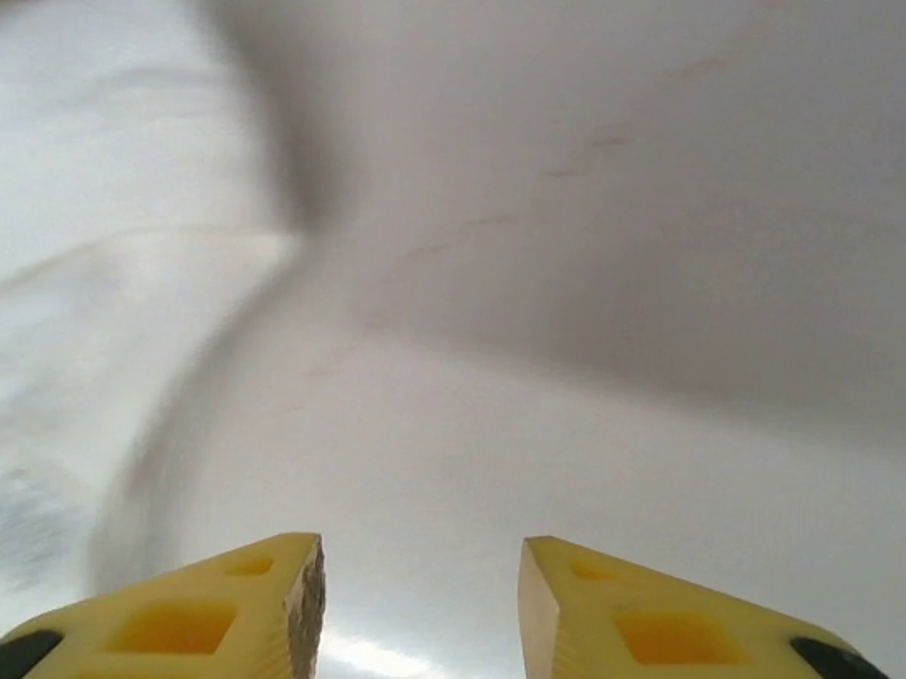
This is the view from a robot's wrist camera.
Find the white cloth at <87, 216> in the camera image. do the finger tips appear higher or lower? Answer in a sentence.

In the camera image, the finger tips appear lower than the white cloth at <87, 216>.

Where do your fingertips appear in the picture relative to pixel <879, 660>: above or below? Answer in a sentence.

The fingertips appear above pixel <879, 660> in the picture.

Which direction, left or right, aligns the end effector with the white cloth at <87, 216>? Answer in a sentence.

The lateral correction needed for the white cloth at <87, 216> is to the left.

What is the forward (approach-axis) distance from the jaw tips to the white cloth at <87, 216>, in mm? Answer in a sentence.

The forward offset of the white cloth at <87, 216> from the gripper's fingertips along the tool axis is 87 mm.

